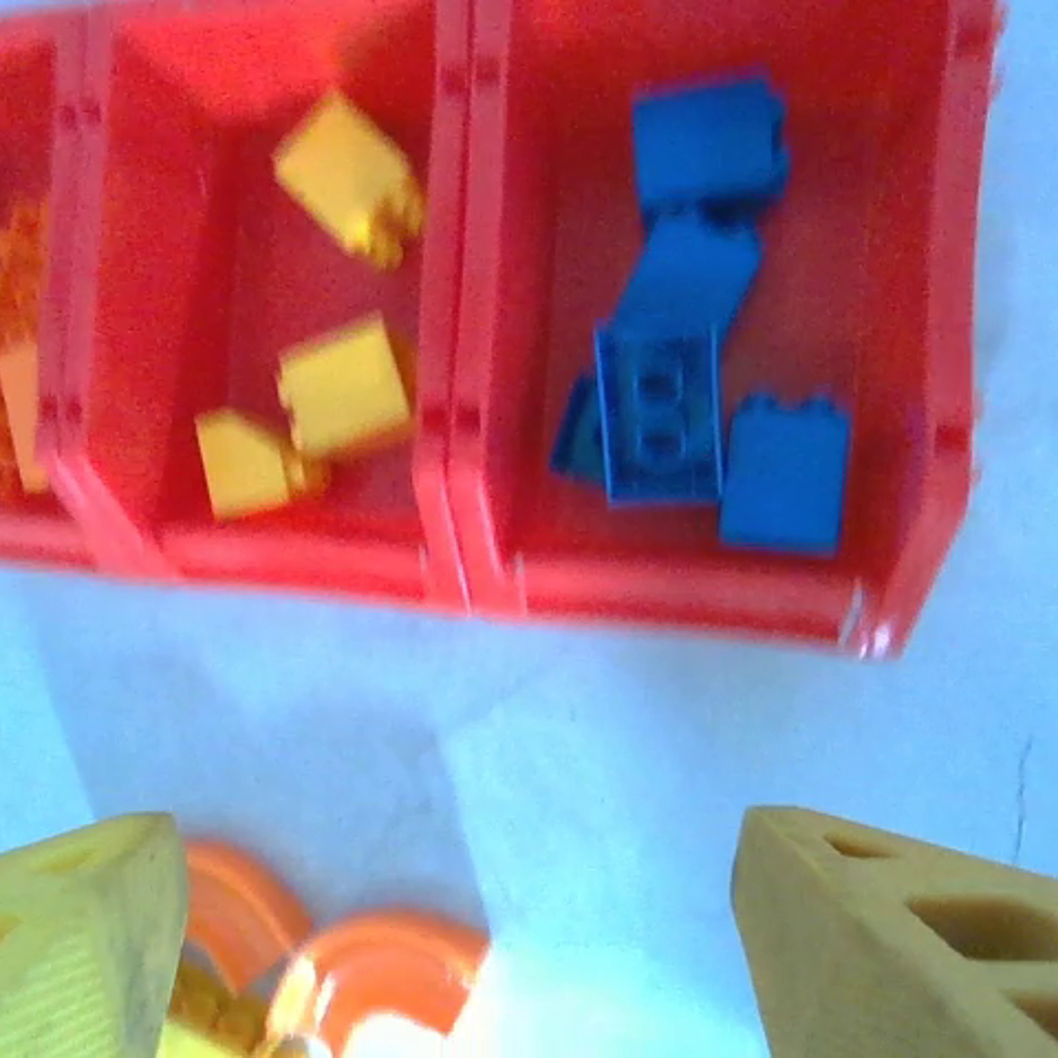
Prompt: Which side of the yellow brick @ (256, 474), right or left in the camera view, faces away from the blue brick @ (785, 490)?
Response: Left.

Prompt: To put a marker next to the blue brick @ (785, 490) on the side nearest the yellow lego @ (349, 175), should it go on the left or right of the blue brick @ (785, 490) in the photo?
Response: Left.

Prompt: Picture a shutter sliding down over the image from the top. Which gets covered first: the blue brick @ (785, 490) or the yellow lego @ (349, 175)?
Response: The yellow lego.

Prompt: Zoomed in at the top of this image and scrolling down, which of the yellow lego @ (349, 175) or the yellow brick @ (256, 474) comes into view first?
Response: The yellow lego.

